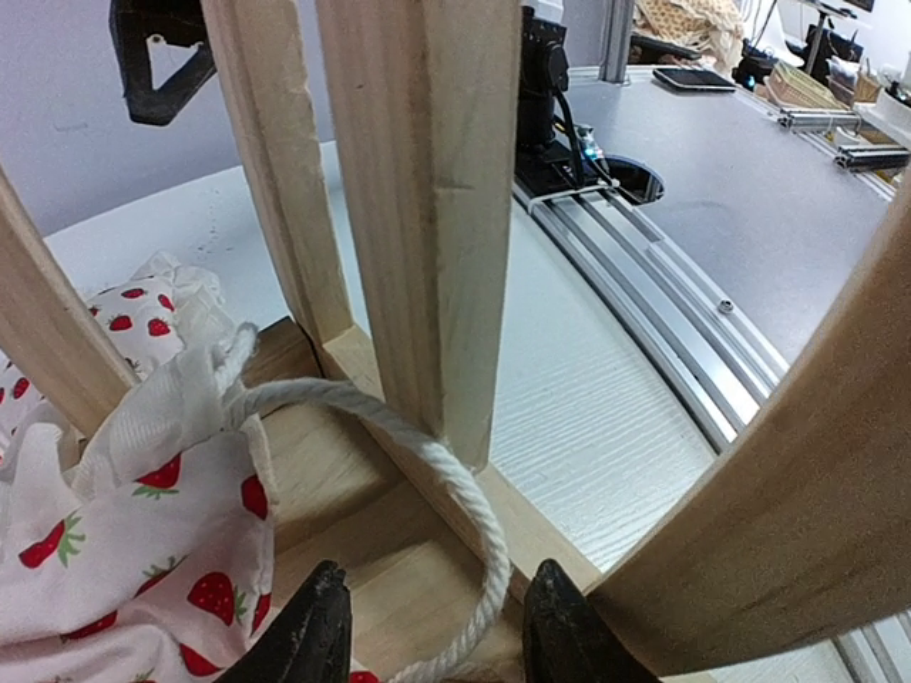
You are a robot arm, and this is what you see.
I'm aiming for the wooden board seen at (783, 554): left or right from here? The answer is right.
